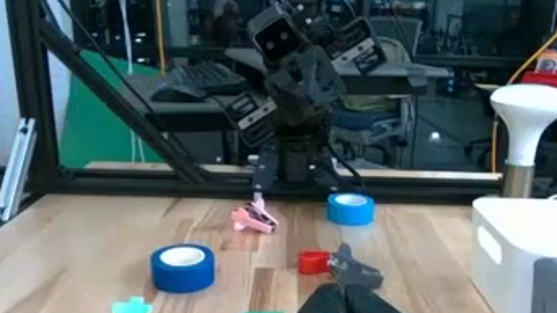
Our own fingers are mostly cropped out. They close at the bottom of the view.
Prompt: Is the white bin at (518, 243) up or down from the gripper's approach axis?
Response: down

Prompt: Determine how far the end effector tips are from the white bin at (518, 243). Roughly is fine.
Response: 359 mm

